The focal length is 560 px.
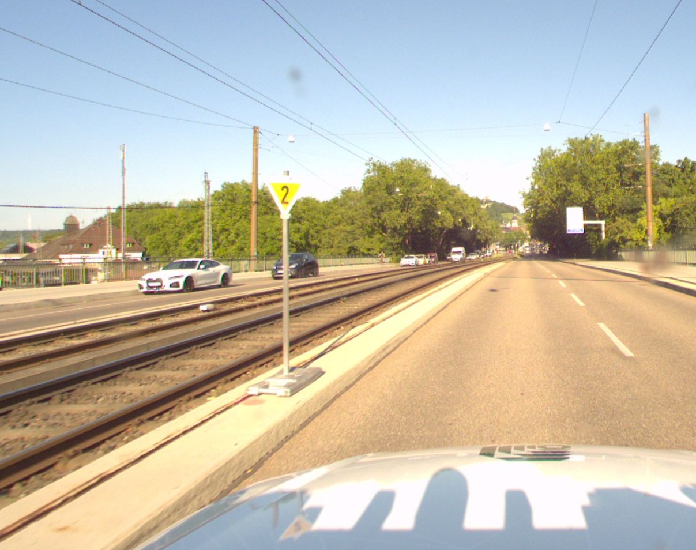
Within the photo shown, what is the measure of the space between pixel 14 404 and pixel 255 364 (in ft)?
6.97

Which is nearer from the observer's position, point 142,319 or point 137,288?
point 142,319

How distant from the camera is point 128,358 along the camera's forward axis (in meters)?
7.86

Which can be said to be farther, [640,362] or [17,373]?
[17,373]

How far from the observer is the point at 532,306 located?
1226 cm

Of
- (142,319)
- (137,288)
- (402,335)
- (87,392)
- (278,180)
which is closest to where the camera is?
(278,180)

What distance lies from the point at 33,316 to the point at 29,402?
43.4 ft

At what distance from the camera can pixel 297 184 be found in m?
5.56

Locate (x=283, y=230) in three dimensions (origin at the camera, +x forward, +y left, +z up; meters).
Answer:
(62.04, 5.88, 4.62)

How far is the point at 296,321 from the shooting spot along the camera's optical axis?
11604mm

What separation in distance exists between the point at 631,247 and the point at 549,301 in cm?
4141

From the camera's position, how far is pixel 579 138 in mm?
66096

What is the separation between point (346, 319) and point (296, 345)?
2.39 m

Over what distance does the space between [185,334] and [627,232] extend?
47904 mm

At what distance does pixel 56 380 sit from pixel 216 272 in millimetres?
21409

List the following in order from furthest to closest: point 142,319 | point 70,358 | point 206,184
point 206,184, point 142,319, point 70,358

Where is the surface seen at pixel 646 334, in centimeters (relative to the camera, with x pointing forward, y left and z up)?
(783, -454, -96)

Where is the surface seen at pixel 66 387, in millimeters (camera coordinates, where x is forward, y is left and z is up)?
(7011, 2724, -1108)

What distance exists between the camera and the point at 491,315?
11.1m

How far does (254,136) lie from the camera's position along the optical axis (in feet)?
155

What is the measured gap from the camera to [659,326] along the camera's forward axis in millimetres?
8562

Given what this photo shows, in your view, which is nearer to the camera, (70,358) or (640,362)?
(640,362)

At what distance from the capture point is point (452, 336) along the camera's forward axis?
8.91 meters
